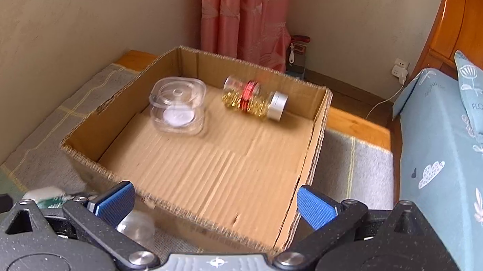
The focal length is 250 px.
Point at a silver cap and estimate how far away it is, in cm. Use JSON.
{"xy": [279, 100], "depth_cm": 34.6}
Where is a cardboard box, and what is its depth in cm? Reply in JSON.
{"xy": [220, 188], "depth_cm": 28.7}
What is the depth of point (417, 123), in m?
0.787
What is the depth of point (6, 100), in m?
0.294
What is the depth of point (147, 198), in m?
0.208
